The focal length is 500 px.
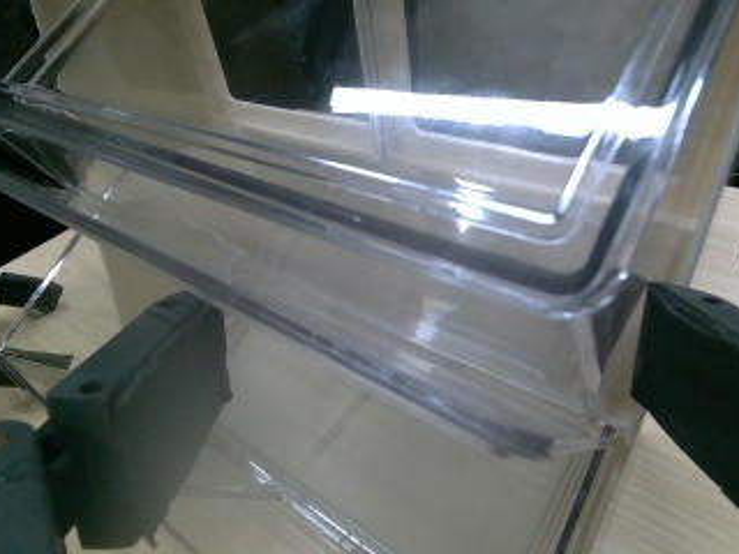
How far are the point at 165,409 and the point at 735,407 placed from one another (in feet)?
0.276

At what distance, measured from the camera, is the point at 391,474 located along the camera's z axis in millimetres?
253

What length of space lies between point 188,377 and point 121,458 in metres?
0.017

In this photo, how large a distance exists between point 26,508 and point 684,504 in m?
0.256

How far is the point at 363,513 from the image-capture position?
240 millimetres

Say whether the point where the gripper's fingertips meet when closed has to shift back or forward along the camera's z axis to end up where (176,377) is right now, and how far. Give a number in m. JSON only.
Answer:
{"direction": "back", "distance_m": 0.035}

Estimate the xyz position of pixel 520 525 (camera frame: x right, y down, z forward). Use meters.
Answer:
(0.069, 0.112, 0.224)

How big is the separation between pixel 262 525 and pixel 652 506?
18.2cm

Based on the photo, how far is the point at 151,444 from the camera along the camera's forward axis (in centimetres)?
7.2

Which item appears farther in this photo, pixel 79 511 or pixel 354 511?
pixel 354 511

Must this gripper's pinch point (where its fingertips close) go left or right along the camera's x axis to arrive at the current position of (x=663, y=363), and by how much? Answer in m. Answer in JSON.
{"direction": "right", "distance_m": 0.039}

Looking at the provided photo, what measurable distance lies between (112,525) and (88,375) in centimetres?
2.1

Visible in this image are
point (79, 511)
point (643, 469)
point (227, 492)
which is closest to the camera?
point (79, 511)

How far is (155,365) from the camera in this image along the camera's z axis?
0.072m

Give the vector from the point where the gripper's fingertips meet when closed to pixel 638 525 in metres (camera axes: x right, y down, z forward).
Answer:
(0.106, 0.103, 0.104)

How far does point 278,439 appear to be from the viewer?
0.279m

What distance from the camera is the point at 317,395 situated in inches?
11.68

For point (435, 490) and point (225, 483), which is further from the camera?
point (225, 483)

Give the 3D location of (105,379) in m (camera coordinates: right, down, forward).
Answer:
(-0.034, 0.013, 0.066)

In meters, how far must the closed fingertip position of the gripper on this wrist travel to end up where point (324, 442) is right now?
0.185

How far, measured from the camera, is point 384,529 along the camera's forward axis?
0.764ft

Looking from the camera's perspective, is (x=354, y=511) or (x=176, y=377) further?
(x=354, y=511)

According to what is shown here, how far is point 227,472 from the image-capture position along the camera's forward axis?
270 millimetres

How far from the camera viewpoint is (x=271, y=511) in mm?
249

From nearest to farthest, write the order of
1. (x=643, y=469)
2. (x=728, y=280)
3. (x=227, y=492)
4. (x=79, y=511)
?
(x=79, y=511), (x=643, y=469), (x=227, y=492), (x=728, y=280)

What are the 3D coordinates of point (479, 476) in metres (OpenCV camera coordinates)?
(0.054, 0.098, 0.243)

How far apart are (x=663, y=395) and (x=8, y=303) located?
0.443m
